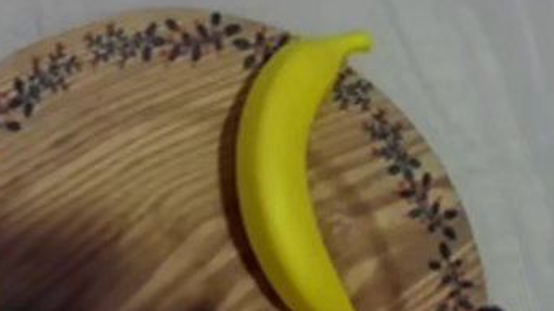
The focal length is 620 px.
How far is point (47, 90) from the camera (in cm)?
27.7
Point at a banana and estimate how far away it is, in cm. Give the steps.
Position in the image: (295, 79)
Edge pixels: (292, 309), (306, 39)
Size in pixels = sqrt((306 - 292)^2 + (309 - 39)^2) = 270 px
True size ≈ 13.7 cm
Depth = focal length * true size / size in pixels = 620 * 13.7 / 270 = 31.5 cm
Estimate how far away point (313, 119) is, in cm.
30.6
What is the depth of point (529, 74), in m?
0.405
